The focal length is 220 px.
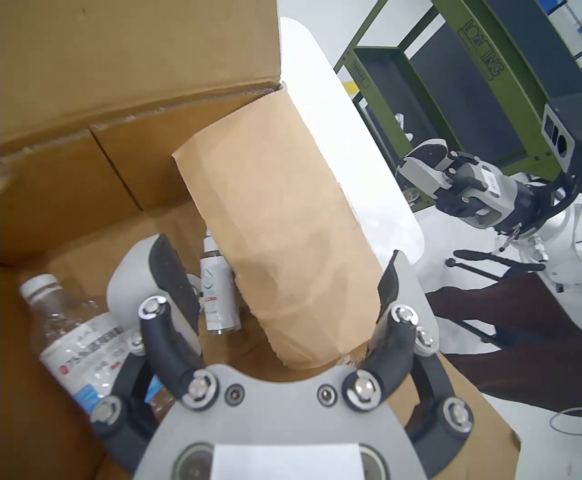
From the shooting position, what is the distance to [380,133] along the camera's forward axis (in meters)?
1.135

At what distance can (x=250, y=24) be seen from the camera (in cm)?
15.2

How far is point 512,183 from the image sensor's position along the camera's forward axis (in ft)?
0.717

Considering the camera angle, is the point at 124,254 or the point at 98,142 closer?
the point at 98,142

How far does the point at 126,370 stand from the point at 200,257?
22.2 cm

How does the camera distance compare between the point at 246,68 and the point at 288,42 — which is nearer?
the point at 246,68

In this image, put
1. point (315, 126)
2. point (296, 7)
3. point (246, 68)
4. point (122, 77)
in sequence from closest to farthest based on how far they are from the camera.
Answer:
1. point (122, 77)
2. point (246, 68)
3. point (315, 126)
4. point (296, 7)

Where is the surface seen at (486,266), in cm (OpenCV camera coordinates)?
(152.9, 18.1, 155.2)

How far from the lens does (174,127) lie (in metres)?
0.176

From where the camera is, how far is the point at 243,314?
0.287 metres

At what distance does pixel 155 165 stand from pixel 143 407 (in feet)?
0.667

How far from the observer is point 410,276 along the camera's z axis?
0.331 feet

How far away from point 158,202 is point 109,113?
0.138m

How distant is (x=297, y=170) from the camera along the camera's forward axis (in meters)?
0.182

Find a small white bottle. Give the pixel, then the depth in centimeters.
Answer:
(217, 291), 25.3 centimeters

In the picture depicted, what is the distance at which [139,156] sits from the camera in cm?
18.4

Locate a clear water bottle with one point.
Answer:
(68, 337)

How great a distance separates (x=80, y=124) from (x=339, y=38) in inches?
79.97

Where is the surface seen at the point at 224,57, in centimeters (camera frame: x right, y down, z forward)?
(-4.5, -14.0, 15.8)
